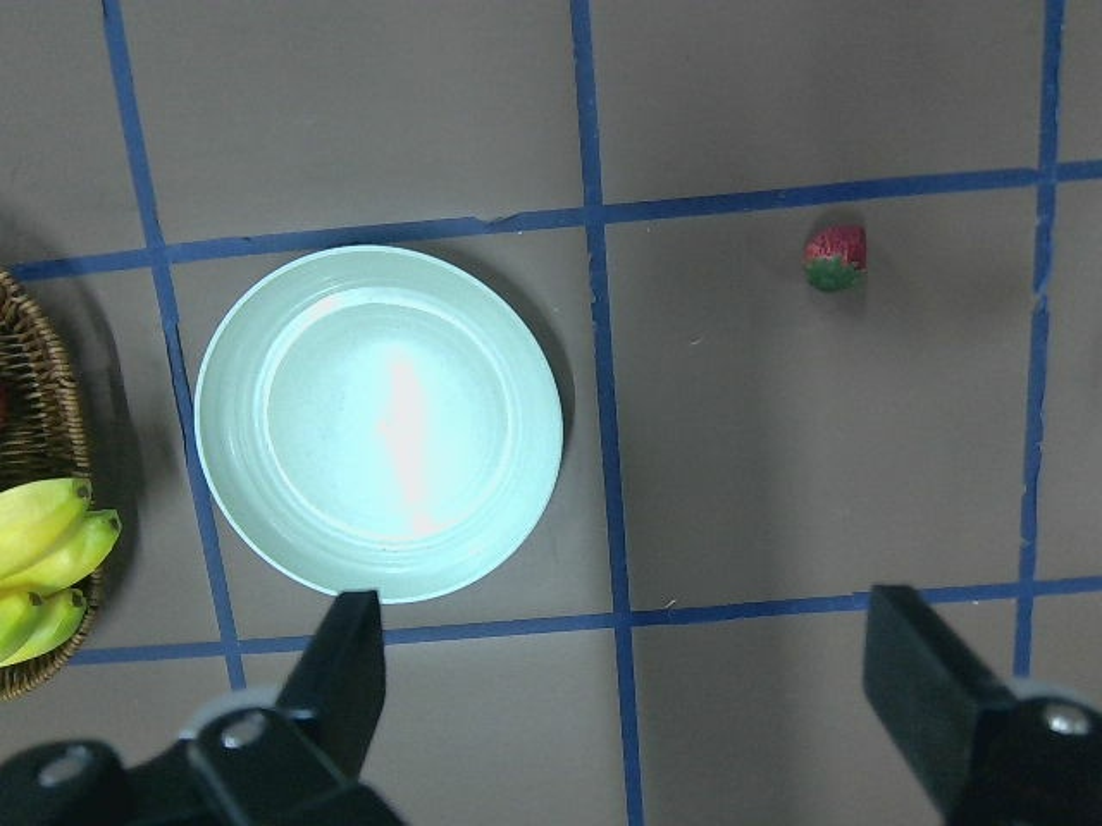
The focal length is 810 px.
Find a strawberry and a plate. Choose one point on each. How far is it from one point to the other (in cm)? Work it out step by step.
Strawberry: pixel (835, 257), depth ≈ 40.7 cm
Plate: pixel (381, 412), depth ≈ 44.8 cm
Offset in the image plane ≈ 25.2 cm
Depth offset = 44.8 − 40.7 = 4.1 cm
Distance = √(offset in the image plane² + depth offset²) = √(25.2² + 4.1²) = 25.5 cm
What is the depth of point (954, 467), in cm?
45.9
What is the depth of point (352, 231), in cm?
43.2
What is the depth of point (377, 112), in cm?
41.8
